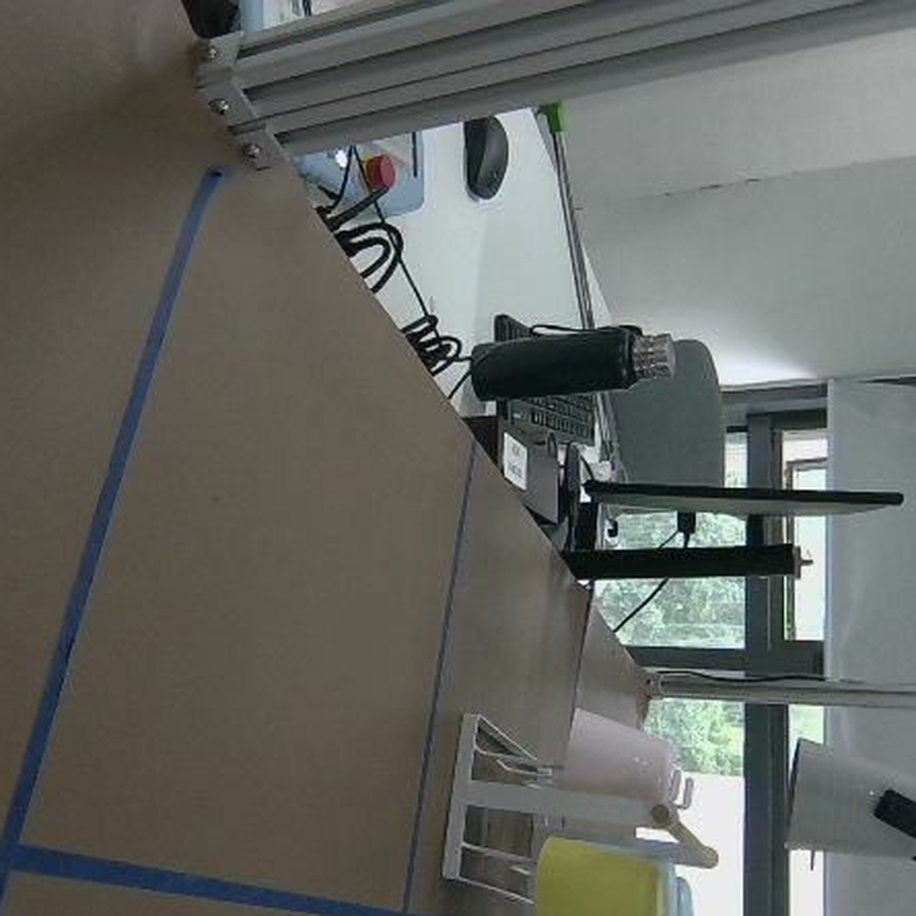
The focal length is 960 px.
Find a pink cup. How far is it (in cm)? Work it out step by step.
Location: (616, 760)
Edges: (569, 748), (674, 770)
Size in pixels = √((674 - 569)² + (770 - 748)²) = 107 px
Real size ≈ 8.5 cm
Distance = focal length × real size / size in pixels = 960 × 8.5 / 107 = 76.3 cm
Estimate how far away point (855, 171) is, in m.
2.13
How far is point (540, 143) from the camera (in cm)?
142.7
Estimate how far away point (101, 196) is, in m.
0.43
